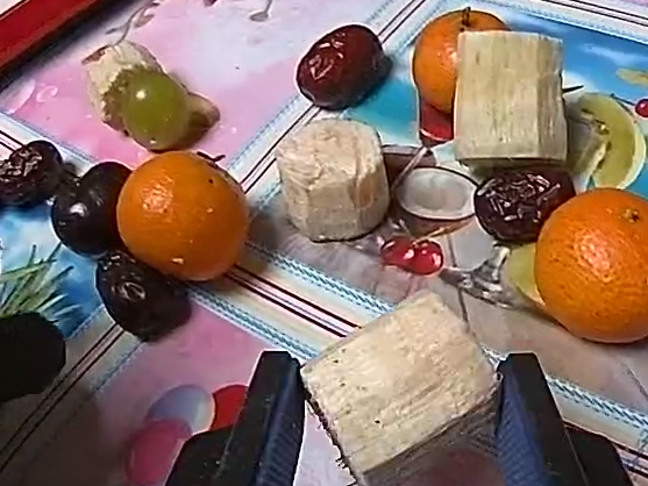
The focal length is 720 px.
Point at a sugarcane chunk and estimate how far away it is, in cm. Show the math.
Position in the image: (399, 408)
Edge pixels: (329, 436), (485, 350)
Size in pixels = sqrt((485 - 329)^2 + (436 - 350)^2) = 178 px
Actual size ≈ 2.8 cm
Distance = focal length * actual size / size in pixels = 720 * 2.8 / 178 = 11.3 cm
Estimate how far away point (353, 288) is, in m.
0.189
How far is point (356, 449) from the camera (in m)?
0.107
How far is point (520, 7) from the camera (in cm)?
25.9
